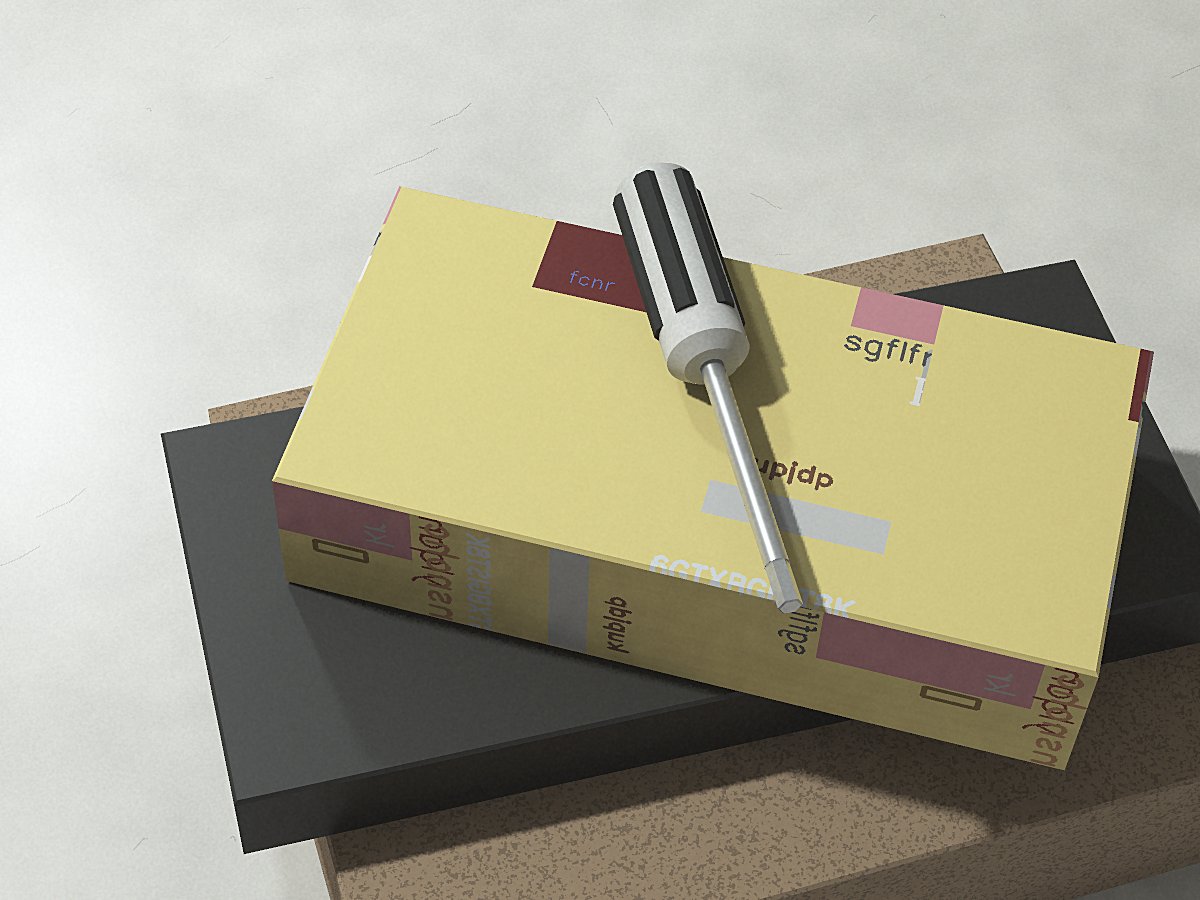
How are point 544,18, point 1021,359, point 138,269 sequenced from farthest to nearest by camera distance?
point 544,18 > point 138,269 > point 1021,359

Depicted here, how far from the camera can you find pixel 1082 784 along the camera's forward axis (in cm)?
53.7

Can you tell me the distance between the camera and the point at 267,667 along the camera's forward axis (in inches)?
20.59

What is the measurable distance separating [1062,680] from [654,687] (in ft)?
0.289

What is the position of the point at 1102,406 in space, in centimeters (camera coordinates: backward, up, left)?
(-52.1, 0.9, -10.7)

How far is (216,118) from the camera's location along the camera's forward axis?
2.345ft

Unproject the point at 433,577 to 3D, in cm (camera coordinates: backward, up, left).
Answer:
(-51.8, -2.7, 3.5)

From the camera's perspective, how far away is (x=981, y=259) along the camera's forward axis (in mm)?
627

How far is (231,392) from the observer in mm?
655

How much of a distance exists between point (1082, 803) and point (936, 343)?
105 mm

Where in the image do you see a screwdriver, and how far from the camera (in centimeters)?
[699, 327], 50.8 centimeters

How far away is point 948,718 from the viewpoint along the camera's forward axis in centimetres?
50.8

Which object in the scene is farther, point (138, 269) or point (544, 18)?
point (544, 18)

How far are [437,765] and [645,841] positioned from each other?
0.049m

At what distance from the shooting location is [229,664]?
52.3 centimetres

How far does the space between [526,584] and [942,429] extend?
0.094 meters

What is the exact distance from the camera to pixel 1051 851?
0.545 m

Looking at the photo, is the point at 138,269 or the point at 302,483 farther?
the point at 138,269
